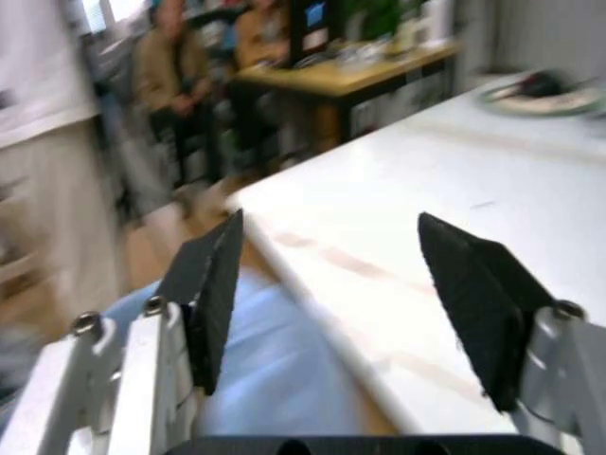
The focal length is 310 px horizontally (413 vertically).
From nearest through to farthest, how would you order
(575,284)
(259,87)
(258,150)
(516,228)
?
1. (575,284)
2. (516,228)
3. (259,87)
4. (258,150)

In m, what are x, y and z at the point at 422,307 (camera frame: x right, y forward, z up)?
(0.117, 0.286, -0.055)

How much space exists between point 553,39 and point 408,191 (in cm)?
219.4

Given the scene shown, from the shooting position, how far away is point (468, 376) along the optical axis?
9.06 inches

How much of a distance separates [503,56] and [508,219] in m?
2.290

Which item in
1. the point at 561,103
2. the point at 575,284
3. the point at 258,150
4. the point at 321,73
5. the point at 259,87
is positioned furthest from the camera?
the point at 258,150

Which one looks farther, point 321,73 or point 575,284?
point 321,73

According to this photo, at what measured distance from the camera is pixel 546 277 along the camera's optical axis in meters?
0.288

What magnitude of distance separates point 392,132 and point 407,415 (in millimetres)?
499

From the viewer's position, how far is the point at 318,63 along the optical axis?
1.568 metres

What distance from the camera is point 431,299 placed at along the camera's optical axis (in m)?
0.292

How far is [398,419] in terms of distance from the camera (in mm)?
218

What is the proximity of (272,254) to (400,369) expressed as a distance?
0.204 m

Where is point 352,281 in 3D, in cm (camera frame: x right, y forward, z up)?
(5.9, 32.9, -4.2)

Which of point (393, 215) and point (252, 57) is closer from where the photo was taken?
point (393, 215)

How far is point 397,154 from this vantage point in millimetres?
549

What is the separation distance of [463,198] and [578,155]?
201 mm

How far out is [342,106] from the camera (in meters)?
1.175

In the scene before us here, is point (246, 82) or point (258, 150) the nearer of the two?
point (246, 82)

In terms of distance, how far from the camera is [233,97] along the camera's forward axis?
196.1cm

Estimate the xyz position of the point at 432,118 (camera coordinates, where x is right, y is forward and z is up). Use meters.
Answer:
(0.292, 0.662, 0.179)

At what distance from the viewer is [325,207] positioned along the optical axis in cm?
45.2
